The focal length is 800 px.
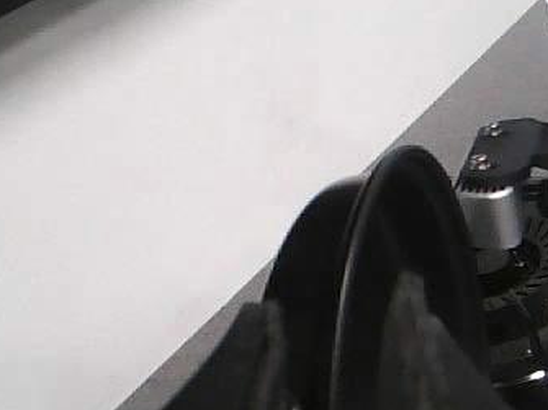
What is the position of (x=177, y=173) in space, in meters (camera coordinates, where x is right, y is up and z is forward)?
(-0.081, 0.027, 0.692)

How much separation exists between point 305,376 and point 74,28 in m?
0.52

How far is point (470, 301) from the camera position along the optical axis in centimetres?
28.8

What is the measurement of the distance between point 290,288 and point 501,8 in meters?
0.91

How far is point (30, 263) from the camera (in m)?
0.61

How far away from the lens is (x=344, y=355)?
0.17m

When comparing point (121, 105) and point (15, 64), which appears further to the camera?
point (121, 105)

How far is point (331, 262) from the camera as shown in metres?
0.18

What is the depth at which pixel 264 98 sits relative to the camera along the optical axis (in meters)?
0.75

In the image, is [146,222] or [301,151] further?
[301,151]

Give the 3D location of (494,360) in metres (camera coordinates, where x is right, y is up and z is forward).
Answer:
(0.140, -0.099, 0.503)

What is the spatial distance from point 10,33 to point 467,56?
559mm

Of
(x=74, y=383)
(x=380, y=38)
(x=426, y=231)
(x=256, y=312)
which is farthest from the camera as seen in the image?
(x=380, y=38)

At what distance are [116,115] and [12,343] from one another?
189mm

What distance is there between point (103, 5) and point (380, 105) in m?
0.34

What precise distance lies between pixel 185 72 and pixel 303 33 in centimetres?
14.7

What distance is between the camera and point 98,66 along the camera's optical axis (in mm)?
640

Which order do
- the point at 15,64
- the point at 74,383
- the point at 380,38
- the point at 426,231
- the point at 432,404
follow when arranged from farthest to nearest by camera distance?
the point at 380,38, the point at 74,383, the point at 15,64, the point at 426,231, the point at 432,404

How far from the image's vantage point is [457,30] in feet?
3.09

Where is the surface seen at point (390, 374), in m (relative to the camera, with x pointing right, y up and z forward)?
(0.017, -0.024, 0.115)

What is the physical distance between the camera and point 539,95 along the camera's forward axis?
0.83m

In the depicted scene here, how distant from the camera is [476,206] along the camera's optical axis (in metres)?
0.29

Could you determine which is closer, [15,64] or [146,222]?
[15,64]
